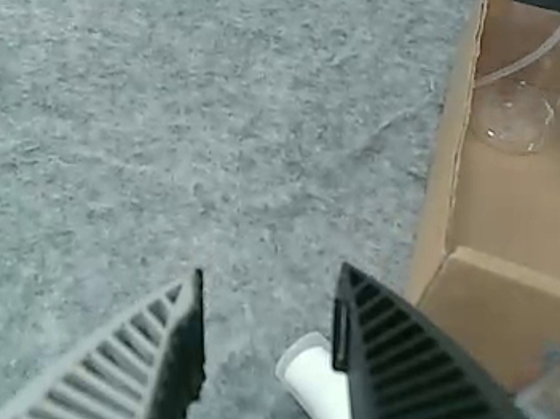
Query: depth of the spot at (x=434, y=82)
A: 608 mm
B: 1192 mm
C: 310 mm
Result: C: 310 mm
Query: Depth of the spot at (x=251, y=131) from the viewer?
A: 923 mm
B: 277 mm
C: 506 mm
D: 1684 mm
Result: B: 277 mm
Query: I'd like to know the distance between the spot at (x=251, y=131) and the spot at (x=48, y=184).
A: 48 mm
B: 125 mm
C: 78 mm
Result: C: 78 mm
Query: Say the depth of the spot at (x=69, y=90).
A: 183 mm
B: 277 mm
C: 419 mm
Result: B: 277 mm
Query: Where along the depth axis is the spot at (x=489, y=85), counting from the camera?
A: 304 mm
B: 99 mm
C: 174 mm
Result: A: 304 mm
